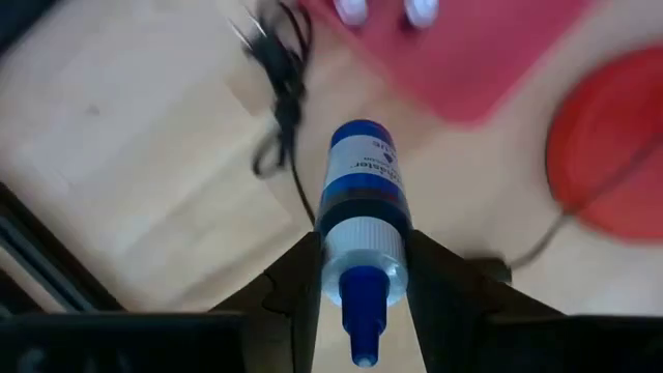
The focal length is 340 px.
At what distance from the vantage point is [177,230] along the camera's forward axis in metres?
0.266

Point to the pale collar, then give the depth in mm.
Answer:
(357, 233), 96 mm

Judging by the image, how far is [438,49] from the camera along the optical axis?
0.241 meters

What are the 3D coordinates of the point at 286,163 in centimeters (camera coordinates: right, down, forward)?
(-3.7, -2.0, 25.6)

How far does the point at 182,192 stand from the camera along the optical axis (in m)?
0.262

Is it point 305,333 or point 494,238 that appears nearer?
point 305,333

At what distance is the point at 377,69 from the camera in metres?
0.244

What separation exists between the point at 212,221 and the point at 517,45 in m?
0.264

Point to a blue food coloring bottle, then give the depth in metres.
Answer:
(363, 176), 0.115 metres

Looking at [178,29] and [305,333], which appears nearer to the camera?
[305,333]

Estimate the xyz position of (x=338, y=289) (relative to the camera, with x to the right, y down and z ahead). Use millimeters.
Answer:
(1, 29, 96)

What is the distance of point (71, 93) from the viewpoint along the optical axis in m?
0.249

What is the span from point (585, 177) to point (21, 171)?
42.3 cm

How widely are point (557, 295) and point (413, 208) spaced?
14.3 centimetres

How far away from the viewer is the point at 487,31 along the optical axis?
0.782 feet

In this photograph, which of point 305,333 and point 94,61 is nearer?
point 305,333

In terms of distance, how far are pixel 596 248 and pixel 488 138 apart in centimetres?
12.9

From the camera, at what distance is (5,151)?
255 millimetres

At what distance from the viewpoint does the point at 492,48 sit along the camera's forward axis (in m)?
0.241
